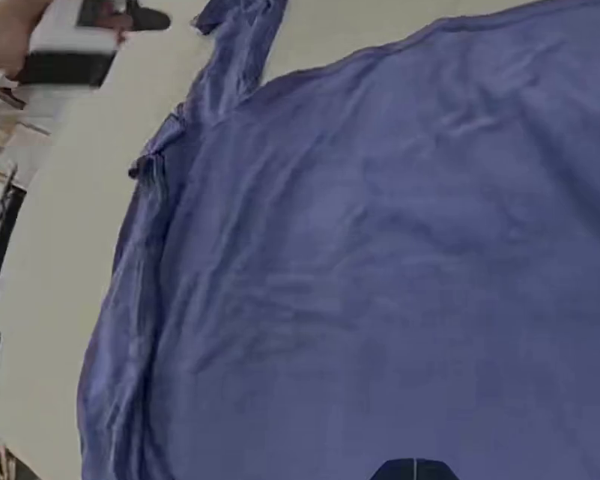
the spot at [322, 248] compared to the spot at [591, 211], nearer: The spot at [591, 211]
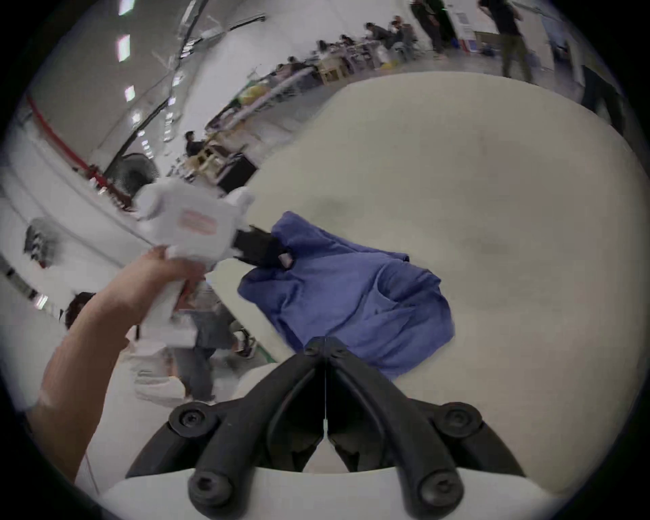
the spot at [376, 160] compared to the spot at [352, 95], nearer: The spot at [376, 160]
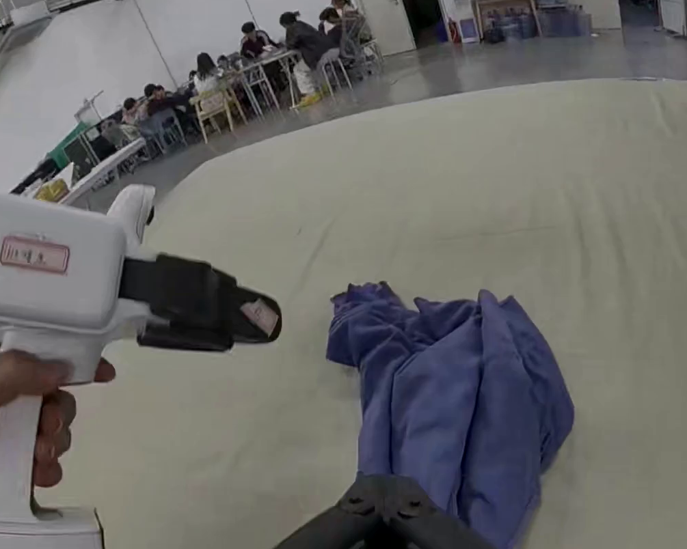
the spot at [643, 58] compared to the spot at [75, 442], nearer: The spot at [75, 442]
